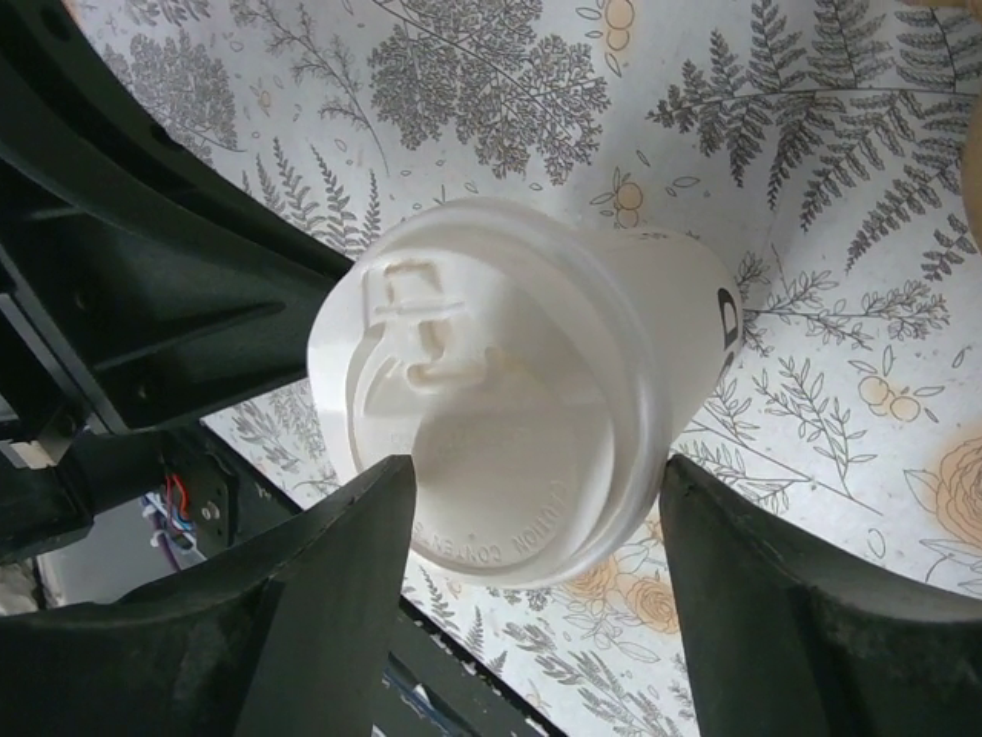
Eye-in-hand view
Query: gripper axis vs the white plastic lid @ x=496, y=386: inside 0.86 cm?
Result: nope
